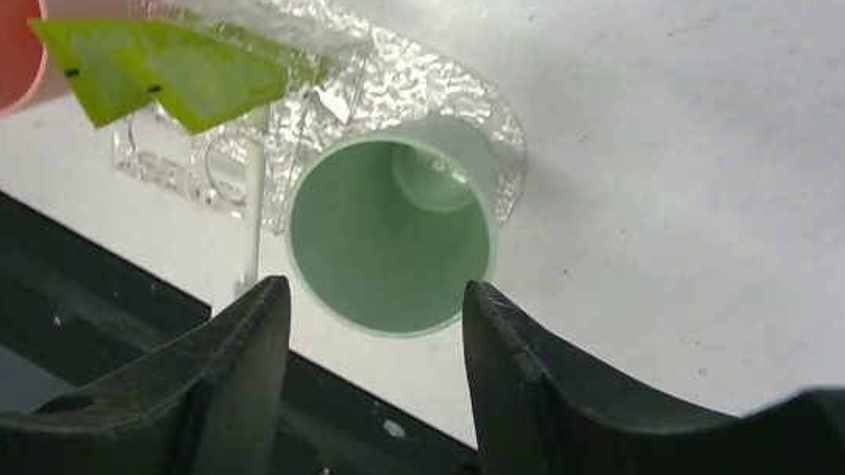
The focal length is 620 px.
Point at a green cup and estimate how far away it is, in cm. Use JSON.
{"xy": [394, 225], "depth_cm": 33.1}
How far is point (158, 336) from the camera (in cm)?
46.7
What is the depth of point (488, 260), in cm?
23.6
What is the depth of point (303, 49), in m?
0.28
